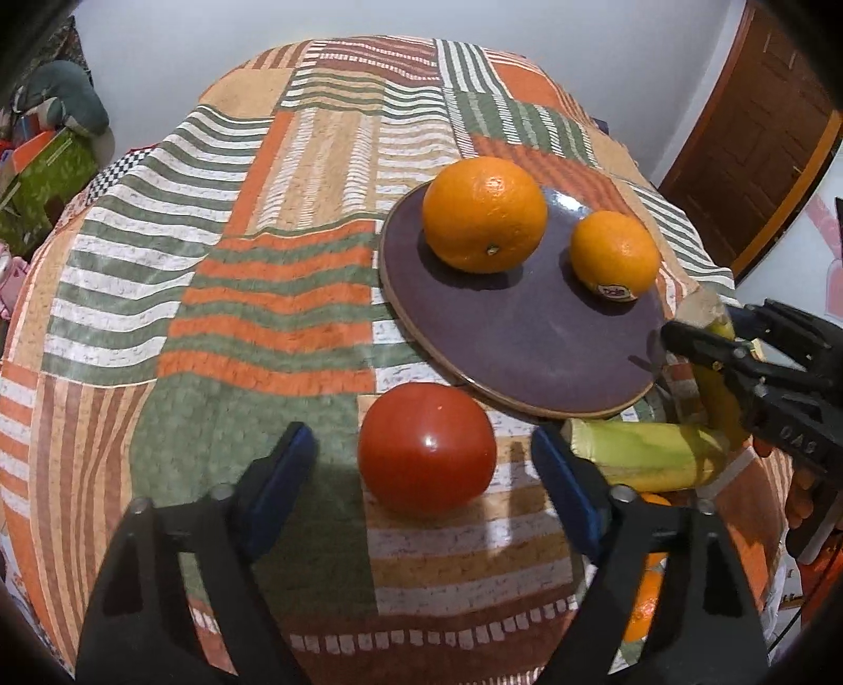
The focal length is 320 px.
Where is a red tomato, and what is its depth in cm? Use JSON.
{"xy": [425, 448], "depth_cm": 9.4}
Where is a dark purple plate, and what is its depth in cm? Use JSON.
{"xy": [548, 348], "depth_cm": 16.9}
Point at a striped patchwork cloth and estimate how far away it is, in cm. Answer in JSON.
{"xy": [212, 305], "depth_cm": 15.1}
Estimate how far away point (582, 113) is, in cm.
46.1
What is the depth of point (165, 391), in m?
0.12
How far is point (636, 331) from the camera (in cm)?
18.0
